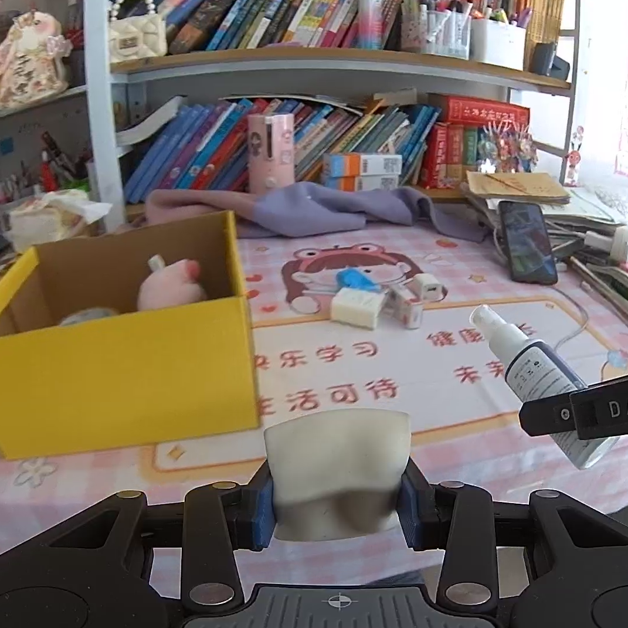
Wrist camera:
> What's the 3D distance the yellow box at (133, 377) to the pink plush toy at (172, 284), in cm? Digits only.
14.8
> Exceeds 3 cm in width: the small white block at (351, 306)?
Yes
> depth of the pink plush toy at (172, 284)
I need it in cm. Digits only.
40.5
